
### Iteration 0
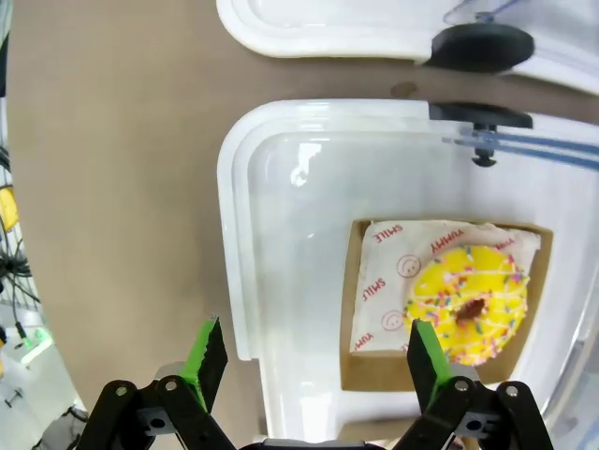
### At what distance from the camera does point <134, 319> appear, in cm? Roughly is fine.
28

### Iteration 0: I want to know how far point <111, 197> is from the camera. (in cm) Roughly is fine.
24


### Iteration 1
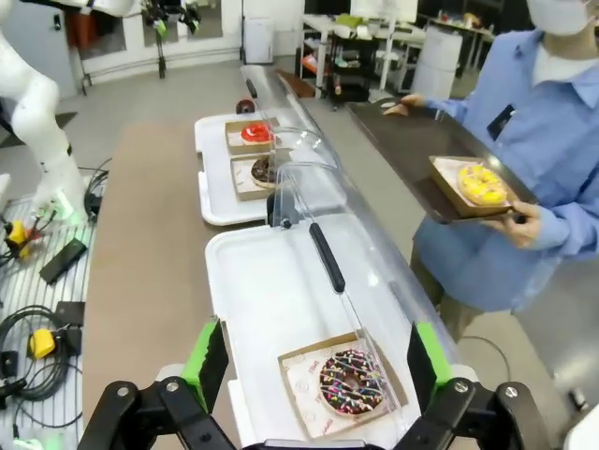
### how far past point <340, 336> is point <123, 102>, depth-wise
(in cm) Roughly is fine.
251

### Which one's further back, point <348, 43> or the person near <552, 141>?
point <348, 43>

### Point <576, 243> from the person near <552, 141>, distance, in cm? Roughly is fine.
16


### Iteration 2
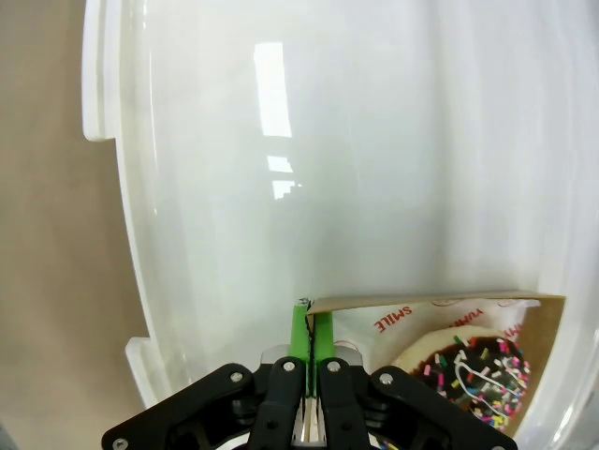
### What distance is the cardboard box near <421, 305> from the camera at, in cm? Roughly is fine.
15

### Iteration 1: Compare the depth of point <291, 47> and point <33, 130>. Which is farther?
point <291, 47>


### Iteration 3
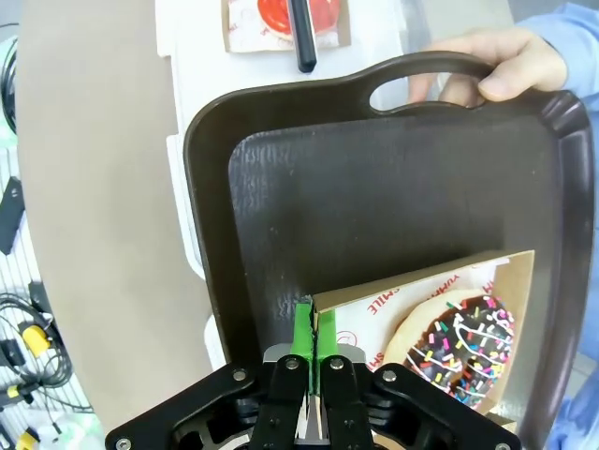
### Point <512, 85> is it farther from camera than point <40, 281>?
nope

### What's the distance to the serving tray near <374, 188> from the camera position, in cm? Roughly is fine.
19

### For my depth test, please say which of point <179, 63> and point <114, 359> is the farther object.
point <114, 359>


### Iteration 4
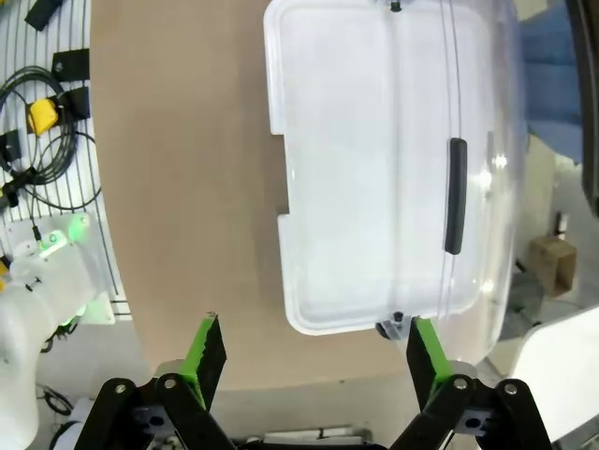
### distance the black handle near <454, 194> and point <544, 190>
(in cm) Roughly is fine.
161

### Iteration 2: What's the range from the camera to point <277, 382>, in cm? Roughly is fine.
9

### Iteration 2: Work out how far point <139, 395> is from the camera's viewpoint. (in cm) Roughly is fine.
19

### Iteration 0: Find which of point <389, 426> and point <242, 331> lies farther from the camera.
point <389, 426>

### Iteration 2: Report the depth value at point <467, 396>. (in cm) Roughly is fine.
13

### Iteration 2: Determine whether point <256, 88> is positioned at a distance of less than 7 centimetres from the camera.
nope

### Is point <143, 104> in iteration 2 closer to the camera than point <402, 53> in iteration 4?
yep

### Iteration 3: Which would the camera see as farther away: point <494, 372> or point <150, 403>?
point <150, 403>

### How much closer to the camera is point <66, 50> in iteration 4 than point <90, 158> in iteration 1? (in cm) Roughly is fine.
184

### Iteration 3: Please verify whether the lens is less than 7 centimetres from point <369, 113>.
nope

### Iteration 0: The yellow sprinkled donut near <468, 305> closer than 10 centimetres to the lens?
nope

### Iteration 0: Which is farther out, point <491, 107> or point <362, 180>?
point <362, 180>

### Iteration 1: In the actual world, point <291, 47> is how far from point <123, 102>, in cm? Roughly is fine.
221

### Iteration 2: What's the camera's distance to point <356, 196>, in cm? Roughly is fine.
15

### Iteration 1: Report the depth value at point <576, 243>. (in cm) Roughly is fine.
39

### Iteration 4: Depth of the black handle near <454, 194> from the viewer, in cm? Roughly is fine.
25

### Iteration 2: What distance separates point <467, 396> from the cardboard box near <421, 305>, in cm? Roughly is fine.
5

